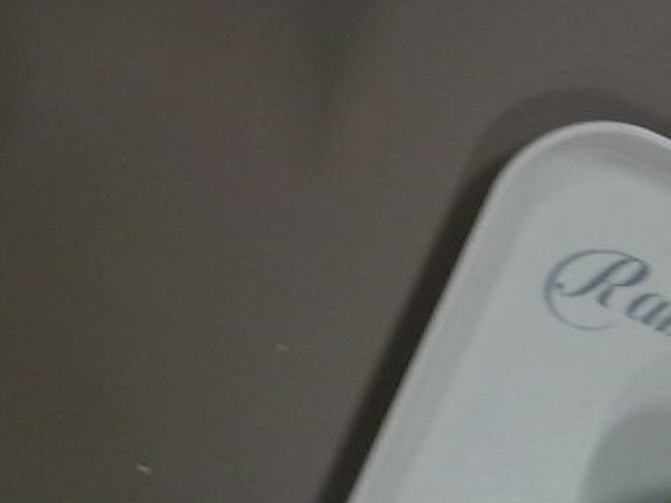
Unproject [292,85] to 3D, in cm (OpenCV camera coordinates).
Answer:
(-1.3, -5.2, 26.8)

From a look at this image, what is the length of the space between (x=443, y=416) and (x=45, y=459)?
5.23 inches

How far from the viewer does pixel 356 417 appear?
0.290 meters

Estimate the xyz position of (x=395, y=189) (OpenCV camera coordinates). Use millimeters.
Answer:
(19, -19, 275)

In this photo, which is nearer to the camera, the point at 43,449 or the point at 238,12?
the point at 238,12

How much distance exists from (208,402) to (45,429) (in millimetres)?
56

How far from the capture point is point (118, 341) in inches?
11.15

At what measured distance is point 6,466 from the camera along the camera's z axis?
291mm

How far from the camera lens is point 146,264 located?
0.278 m

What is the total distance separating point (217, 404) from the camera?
0.945ft

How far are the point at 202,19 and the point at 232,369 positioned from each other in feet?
0.370

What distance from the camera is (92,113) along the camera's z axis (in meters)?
0.268

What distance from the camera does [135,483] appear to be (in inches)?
11.53

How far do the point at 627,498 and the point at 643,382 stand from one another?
1.52 inches

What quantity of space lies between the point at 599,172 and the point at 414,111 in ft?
0.195

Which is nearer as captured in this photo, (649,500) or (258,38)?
(258,38)

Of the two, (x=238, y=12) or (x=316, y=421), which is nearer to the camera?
(x=238, y=12)

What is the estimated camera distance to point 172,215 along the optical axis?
276mm

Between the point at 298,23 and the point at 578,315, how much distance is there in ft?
0.414

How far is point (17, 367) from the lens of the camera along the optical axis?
28.4cm

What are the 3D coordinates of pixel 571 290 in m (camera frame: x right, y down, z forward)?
(0.073, 0.012, 0.281)
